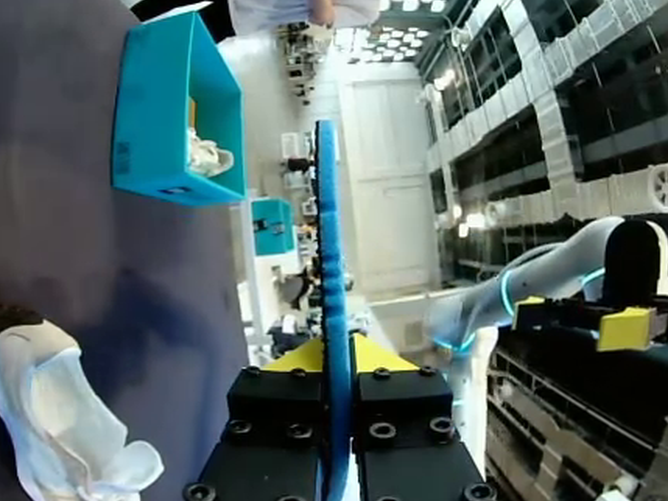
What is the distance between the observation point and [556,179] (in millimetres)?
3607

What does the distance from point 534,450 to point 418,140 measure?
7.135 m

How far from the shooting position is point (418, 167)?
24.070ft

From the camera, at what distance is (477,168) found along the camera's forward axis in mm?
6197

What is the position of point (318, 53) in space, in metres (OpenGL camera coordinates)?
(-0.405, 4.660, -6.842)

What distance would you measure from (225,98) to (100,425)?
0.790m

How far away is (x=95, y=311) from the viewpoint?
36.6 centimetres

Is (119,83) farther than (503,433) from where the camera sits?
No

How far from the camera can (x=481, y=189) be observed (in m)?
6.032

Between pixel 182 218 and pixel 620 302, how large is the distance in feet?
2.591

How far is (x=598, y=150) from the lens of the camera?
2946 millimetres

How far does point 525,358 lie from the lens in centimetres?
494.4

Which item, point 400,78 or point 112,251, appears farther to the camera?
point 400,78

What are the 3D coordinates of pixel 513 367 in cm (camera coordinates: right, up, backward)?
(327.6, -229.4, -523.0)

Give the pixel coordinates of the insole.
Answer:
(327, 220)

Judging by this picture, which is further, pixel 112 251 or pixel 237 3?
pixel 237 3

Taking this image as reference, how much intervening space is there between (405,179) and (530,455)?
21.487ft

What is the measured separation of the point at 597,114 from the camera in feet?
9.319
